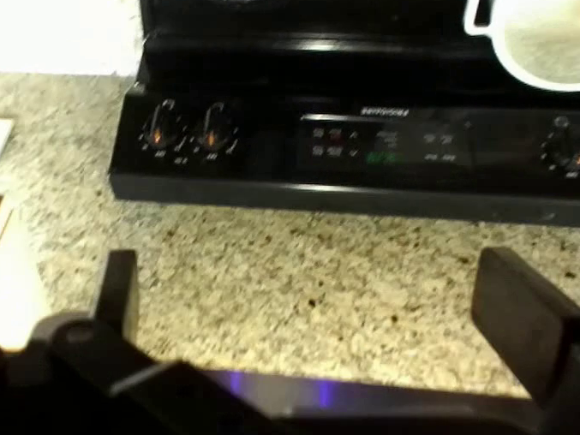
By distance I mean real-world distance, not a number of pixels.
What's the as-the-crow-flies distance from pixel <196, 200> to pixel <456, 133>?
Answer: That's roughly 14.5 inches.
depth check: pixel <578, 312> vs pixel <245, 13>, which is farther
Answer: Pixel <245, 13> is the farther one.
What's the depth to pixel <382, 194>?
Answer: 33.7 inches.
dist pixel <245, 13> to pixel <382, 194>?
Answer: I get 14.3 inches.
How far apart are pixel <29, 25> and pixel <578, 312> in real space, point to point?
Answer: About 42.6 inches.
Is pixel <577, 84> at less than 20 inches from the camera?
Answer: No
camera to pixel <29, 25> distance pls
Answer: Maybe 40.5 inches.
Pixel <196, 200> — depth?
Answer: That's 34.4 inches.
